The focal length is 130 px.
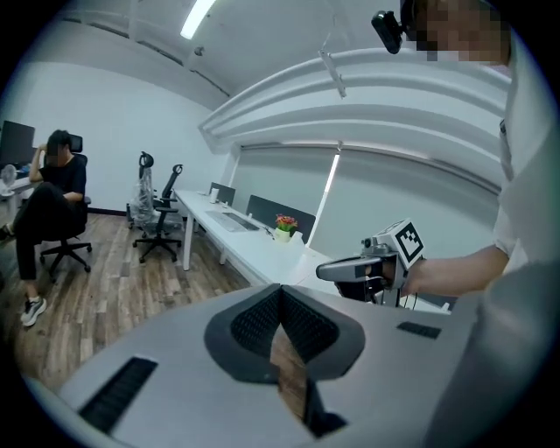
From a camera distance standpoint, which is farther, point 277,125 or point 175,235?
point 175,235

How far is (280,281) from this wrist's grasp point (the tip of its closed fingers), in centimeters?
41.0

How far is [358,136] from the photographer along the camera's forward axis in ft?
3.24

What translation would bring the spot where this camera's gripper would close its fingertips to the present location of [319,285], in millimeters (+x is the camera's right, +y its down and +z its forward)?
(159, 223, 410)

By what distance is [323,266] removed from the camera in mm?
207

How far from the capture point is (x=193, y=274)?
1.28 meters

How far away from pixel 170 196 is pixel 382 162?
9.294 ft

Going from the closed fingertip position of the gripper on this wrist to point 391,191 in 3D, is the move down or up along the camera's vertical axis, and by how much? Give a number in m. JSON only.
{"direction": "up", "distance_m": 0.302}

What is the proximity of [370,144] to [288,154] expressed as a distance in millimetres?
960

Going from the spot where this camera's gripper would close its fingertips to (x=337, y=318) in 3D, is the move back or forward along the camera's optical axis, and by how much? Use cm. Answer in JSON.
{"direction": "back", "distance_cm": 5.9}

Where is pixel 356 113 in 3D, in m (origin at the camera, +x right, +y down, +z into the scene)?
(0.663, -0.944, 0.871)

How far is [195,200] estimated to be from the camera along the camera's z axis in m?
1.44

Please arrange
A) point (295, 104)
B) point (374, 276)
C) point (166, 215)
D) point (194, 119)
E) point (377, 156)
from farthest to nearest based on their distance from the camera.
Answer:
1. point (194, 119)
2. point (166, 215)
3. point (295, 104)
4. point (377, 156)
5. point (374, 276)

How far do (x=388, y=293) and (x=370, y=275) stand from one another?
0.05 m

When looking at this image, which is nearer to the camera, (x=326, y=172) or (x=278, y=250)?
(x=278, y=250)

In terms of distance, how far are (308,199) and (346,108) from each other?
3.102 ft

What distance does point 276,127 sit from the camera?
1.48 m

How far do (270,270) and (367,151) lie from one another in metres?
1.30

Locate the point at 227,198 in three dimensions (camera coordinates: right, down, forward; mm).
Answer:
(-709, -309, 1698)

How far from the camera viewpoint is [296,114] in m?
1.22

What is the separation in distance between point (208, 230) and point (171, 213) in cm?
115.1

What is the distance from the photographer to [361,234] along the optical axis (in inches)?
40.65

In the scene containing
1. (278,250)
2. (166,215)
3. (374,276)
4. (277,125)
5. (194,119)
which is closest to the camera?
(374,276)

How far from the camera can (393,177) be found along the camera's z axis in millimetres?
888

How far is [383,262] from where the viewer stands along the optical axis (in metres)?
0.18

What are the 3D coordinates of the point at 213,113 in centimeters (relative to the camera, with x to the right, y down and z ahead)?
(-105.8, -169.2, 159.9)

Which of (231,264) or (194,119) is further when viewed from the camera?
(194,119)
